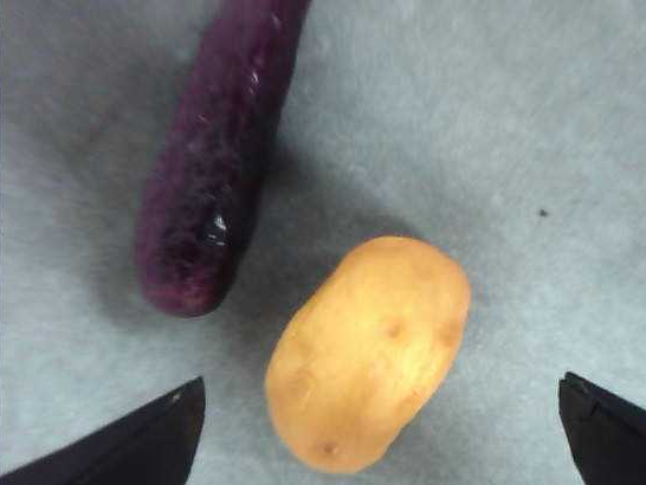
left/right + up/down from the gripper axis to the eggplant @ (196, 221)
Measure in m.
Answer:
Shift 0.070 m left and 0.023 m up.
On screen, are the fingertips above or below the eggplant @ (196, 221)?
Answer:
In the picture, the fingertips are below the eggplant @ (196, 221).
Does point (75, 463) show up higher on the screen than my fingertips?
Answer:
No.
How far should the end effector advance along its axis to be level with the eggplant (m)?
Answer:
Looks like 0.085 m.
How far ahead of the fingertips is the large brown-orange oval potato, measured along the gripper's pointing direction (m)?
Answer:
Close to 0.047 m.
